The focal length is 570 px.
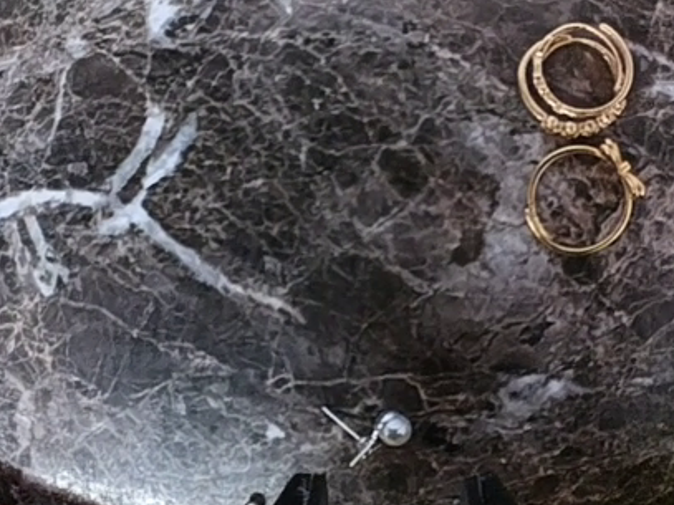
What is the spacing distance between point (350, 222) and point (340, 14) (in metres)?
0.04

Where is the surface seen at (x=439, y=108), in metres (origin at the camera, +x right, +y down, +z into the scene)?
(0.021, -0.029, 0.112)

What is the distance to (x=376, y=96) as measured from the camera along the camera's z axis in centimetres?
11.4

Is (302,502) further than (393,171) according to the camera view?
No

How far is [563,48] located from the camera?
107mm

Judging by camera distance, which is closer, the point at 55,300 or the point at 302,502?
the point at 302,502

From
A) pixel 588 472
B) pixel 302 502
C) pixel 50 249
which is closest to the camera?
pixel 302 502

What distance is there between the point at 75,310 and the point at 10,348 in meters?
0.03

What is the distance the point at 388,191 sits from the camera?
4.48 inches

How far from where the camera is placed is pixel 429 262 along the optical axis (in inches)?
4.44

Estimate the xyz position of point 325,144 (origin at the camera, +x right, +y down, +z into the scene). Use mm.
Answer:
(-2, -22, 116)

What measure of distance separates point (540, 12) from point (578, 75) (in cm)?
1.6

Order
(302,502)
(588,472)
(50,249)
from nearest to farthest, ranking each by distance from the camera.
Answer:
(302,502)
(588,472)
(50,249)

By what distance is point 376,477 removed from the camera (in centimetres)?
11.6

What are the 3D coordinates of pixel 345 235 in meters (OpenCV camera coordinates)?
(0.002, -0.003, 0.116)

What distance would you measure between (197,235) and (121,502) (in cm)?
7.1

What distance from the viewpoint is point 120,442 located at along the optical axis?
0.415 feet

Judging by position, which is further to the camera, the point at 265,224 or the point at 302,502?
the point at 265,224

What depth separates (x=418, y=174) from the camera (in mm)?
113

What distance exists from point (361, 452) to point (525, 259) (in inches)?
2.09

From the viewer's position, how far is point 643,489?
0.11m

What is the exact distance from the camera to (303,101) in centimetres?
11.6

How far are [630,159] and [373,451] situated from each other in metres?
0.08
